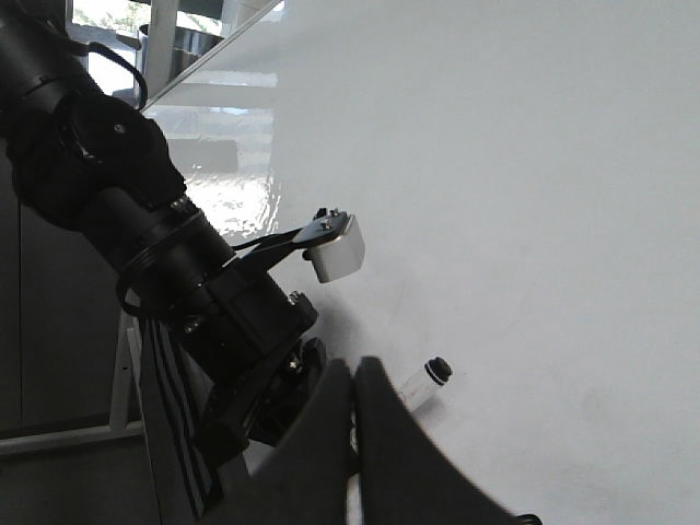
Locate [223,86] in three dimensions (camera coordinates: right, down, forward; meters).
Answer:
(-0.185, -0.233, 0.762)

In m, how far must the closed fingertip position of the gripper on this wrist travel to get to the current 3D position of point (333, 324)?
0.298

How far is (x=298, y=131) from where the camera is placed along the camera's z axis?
59.7 cm

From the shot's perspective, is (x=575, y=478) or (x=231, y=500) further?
(x=575, y=478)

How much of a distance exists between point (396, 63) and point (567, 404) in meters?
0.401

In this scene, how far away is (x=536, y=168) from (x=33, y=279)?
3.251ft

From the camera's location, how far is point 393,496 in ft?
0.214

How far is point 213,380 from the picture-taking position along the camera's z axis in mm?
294

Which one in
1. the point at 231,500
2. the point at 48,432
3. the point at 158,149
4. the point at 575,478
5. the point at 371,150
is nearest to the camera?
the point at 231,500

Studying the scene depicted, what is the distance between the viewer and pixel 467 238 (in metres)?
0.395

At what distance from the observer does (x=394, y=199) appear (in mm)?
458

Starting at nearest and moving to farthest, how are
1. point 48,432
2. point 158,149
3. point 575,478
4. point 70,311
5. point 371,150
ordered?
point 575,478 < point 158,149 < point 371,150 < point 70,311 < point 48,432

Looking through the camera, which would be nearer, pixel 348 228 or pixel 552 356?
pixel 348 228

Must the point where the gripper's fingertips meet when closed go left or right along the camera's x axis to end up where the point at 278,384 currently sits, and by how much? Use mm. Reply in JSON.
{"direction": "left", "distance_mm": 42}

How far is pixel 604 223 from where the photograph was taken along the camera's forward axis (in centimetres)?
34.7

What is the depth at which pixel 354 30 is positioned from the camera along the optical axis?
25.95 inches

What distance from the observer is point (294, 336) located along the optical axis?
11.88 inches

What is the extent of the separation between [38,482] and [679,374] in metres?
1.364

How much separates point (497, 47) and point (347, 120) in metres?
0.161

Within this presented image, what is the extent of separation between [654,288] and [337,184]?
28.7 centimetres

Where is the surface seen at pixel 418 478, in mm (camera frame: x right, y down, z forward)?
(8, 29, 69)

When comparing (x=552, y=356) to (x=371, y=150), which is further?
(x=371, y=150)

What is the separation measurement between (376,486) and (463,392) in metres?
0.276

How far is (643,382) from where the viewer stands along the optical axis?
0.934 ft

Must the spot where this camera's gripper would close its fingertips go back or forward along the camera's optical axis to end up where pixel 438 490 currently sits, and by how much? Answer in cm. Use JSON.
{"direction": "back", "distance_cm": 5.1}

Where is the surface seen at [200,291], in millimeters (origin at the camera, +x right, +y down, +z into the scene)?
(-81, 21, 284)

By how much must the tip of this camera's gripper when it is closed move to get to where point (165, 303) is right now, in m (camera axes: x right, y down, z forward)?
(-0.102, -0.004, 0.172)
